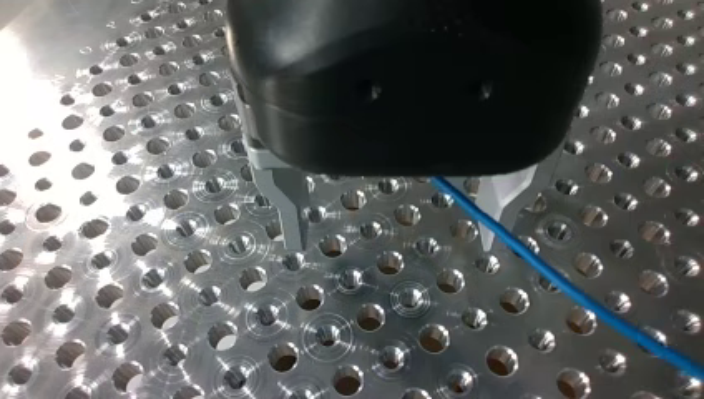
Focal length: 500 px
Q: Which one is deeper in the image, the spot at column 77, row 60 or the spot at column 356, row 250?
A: The spot at column 77, row 60
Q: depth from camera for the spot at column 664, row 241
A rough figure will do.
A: About 0.17 meters
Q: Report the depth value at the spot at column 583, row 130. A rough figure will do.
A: About 0.20 meters
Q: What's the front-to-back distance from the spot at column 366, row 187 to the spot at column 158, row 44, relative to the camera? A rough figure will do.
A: About 0.05 meters
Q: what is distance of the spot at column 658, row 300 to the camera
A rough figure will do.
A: About 0.16 meters
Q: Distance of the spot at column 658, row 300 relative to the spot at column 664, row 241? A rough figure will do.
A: About 0.02 meters
